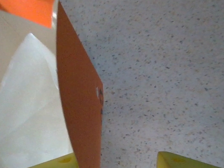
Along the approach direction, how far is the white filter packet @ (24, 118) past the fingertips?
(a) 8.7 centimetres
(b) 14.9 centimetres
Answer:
a
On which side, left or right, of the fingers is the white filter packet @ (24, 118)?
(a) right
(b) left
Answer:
b
